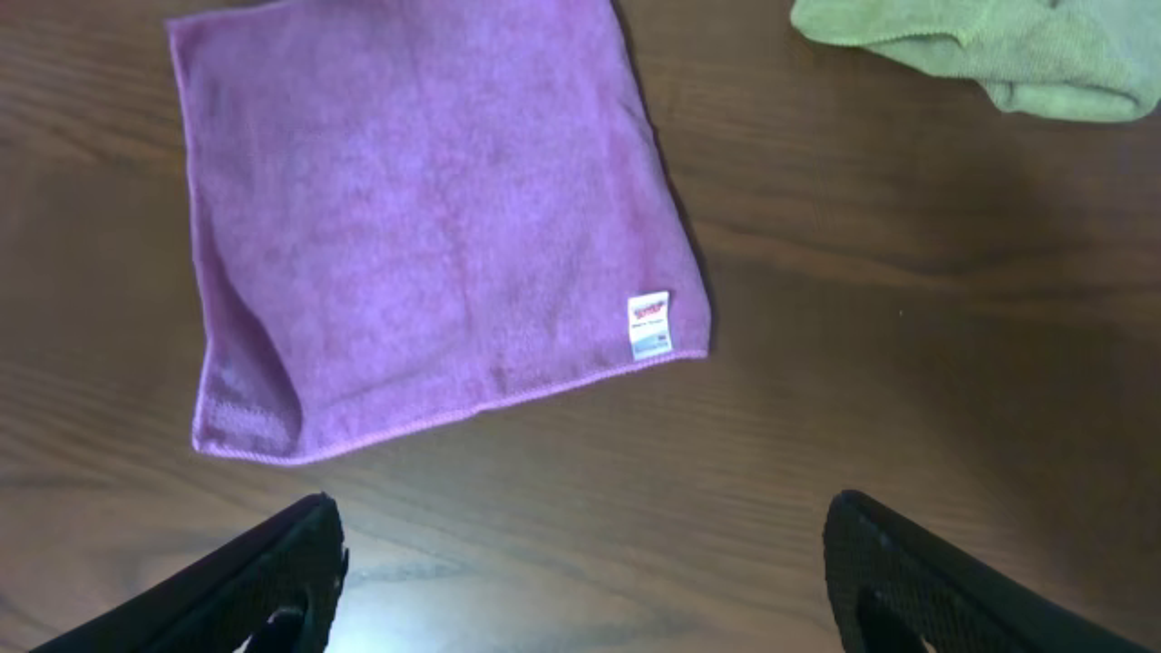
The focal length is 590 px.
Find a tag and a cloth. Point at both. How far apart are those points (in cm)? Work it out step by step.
Tag: pixel (650, 341), depth: about 30.9 cm
Cloth: pixel (438, 225), depth: about 33.5 cm
Offset across the image: about 13.4 cm
Depth offset = 33.5 - 30.9 = 2.6 cm
Straight-line distance = sqrt(offset across the image^2 + depth offset^2) = sqrt(13.4^2 + 2.6^2) = 13.6 cm
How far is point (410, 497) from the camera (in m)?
0.299
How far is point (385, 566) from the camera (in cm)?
29.1
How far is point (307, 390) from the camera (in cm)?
31.4
